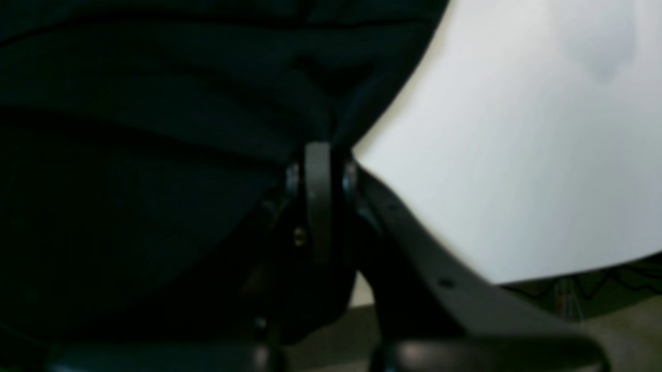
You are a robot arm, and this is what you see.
Am I right that the spot at (254, 95) is closer to the camera than the spot at (658, 24), or not?
[a] Yes
[b] No
Answer:
[a] Yes
Am I right that the spot at (594, 97) is closer to the camera than the spot at (176, 167), or not?
[a] Yes
[b] No
Answer:
[b] No
Depth of the spot at (445, 30) from the viewer?
[a] 18 cm
[b] 13 cm
Answer:
[b] 13 cm
Distance from the spot at (594, 97) to the spot at (176, 167)?
[a] 6 cm
[b] 3 cm
[c] 19 cm
[d] 11 cm
Answer:
[c] 19 cm
Need depth of the spot at (158, 210) from the camera.
[a] 3 cm
[b] 7 cm
[c] 5 cm
[d] 11 cm
Answer:
[d] 11 cm
How far apart, point to point, are the spot at (158, 210) and the spot at (254, 95)?
[a] 6 cm
[b] 3 cm
Answer:
[a] 6 cm
Depth estimate for the spot at (104, 48), please.
[a] 2 cm
[b] 5 cm
[c] 1 cm
[d] 11 cm
Answer:
[d] 11 cm
